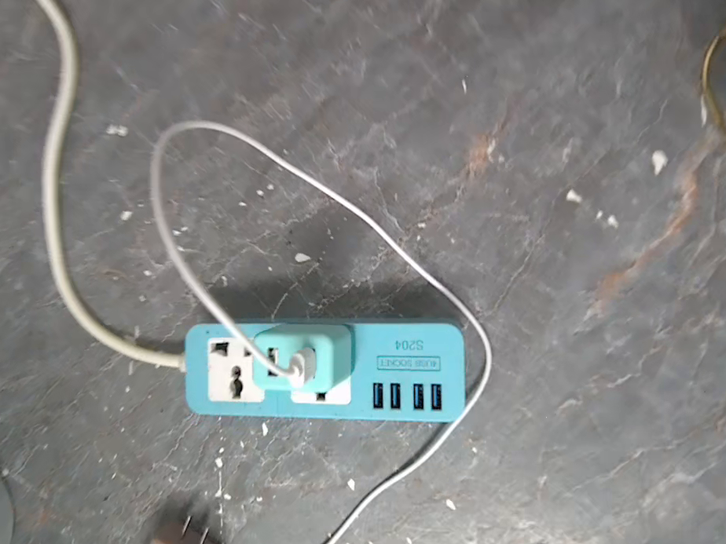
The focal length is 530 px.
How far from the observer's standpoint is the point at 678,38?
0.285 metres

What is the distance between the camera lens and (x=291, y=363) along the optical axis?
0.224 m

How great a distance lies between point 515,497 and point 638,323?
114 millimetres

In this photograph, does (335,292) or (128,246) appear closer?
(335,292)

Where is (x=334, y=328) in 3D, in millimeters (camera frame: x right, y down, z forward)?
(-14, 26, 257)

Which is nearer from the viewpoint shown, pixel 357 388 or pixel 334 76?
pixel 357 388

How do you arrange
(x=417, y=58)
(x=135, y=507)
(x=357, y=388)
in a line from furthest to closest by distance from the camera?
1. (x=135, y=507)
2. (x=417, y=58)
3. (x=357, y=388)

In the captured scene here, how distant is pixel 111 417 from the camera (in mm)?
347

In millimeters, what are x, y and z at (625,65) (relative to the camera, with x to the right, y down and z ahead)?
(146, -107, 290)

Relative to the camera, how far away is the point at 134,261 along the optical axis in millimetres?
345

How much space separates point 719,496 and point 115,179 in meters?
0.397

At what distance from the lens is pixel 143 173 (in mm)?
344

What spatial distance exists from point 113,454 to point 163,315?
9.2 cm

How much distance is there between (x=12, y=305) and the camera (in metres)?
0.361

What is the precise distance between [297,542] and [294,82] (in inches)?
10.36

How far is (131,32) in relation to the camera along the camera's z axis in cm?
34.6

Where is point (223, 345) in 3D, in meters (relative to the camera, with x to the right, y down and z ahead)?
(-0.080, 0.040, 0.306)

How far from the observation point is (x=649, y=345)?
0.287m

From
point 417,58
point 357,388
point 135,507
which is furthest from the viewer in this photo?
point 135,507

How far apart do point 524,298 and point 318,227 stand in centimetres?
12.8

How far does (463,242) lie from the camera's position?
1.005 feet

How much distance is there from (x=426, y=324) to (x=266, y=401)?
0.319 feet

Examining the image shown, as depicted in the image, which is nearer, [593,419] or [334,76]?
[593,419]
